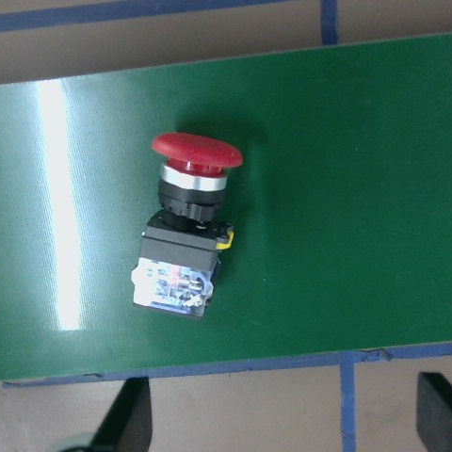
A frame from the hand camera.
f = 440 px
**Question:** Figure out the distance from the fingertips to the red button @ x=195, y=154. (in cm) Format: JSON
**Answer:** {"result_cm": 9.6}

